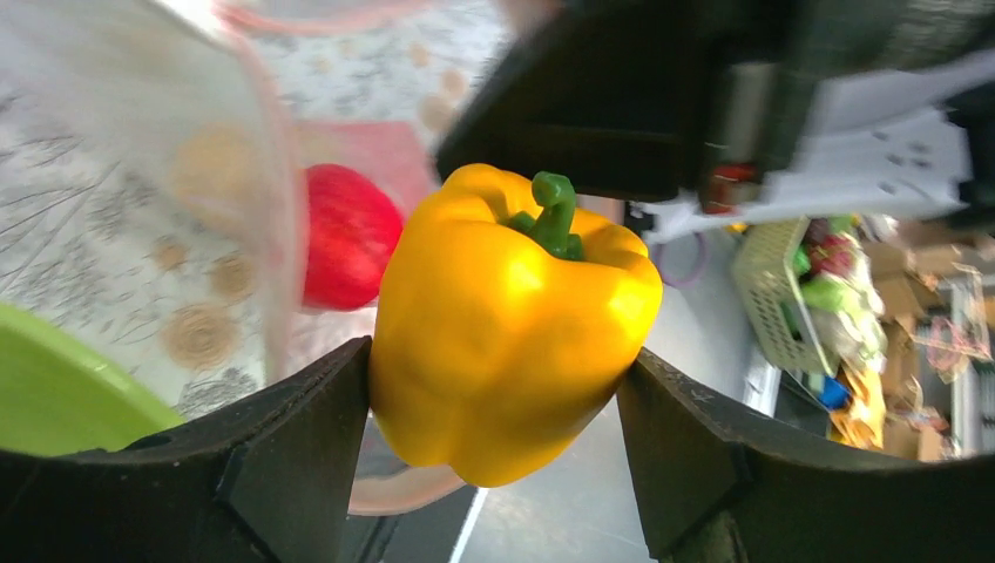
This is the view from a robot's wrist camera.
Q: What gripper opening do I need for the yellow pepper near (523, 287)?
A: Approximately 6.2 centimetres.
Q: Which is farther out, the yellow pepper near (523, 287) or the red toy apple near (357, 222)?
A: The red toy apple.
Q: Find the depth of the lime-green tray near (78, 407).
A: Approximately 26.3 centimetres.
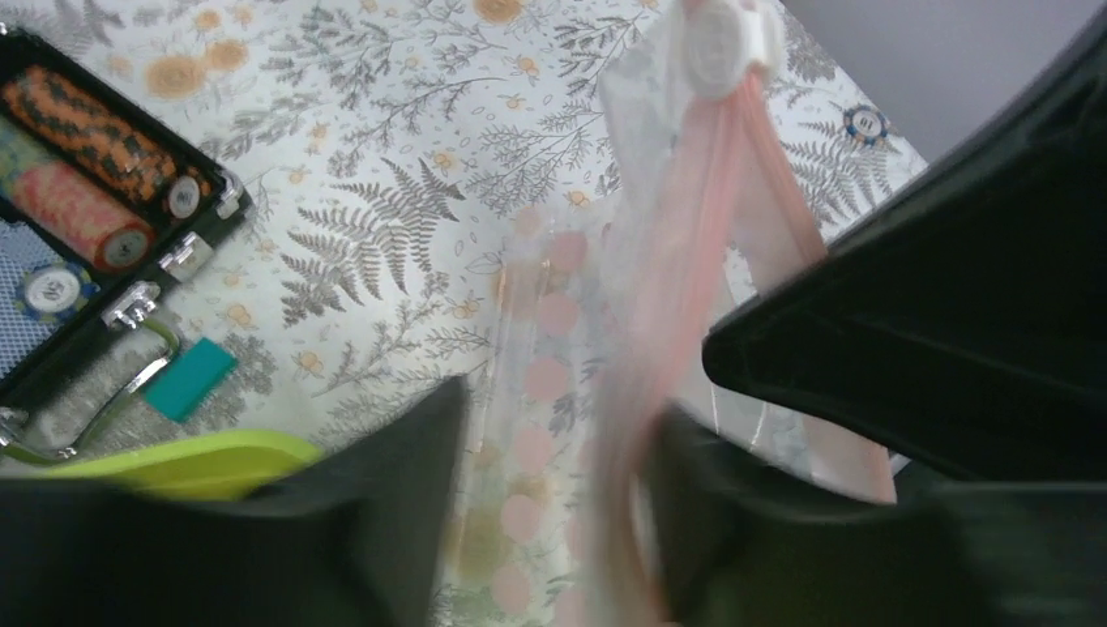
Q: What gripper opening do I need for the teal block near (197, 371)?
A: Approximately 3.1 centimetres.
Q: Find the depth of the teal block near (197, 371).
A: Approximately 35.0 centimetres.
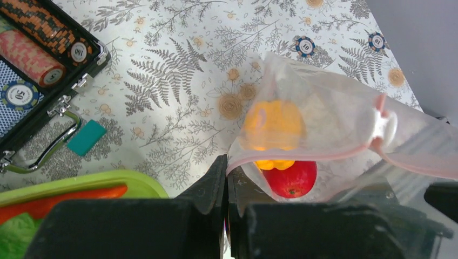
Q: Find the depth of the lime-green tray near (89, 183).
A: Approximately 28.8 centimetres.
